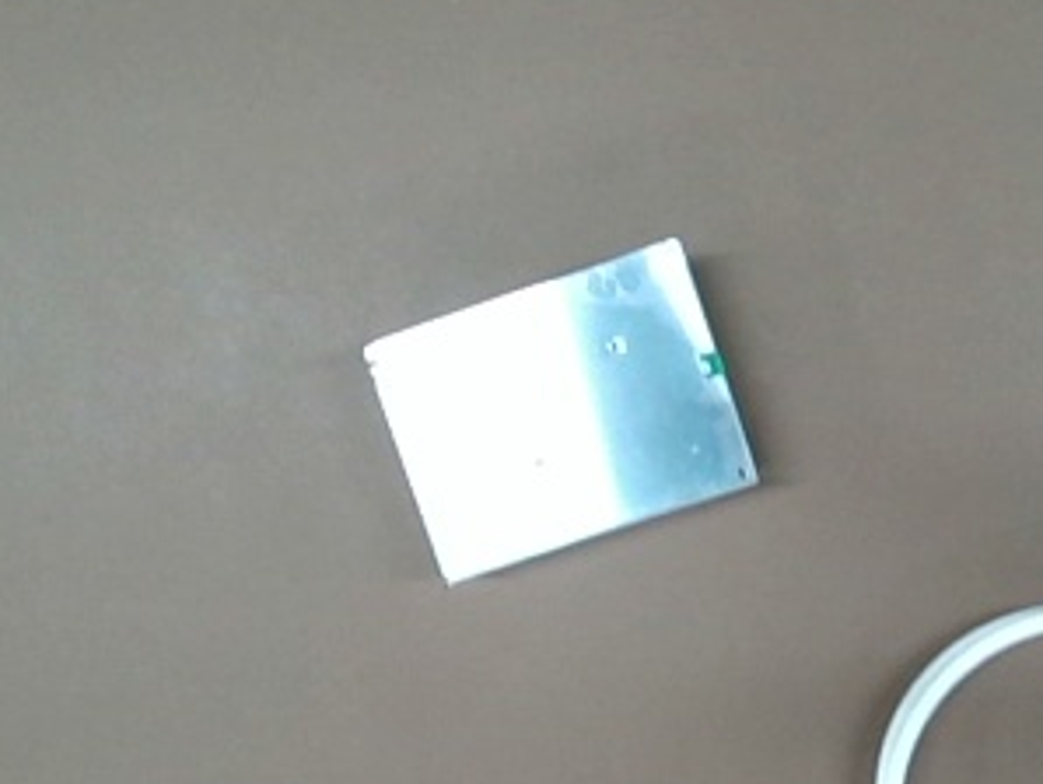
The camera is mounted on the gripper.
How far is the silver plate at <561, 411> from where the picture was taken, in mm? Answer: 528 mm.
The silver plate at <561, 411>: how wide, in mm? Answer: 130 mm.
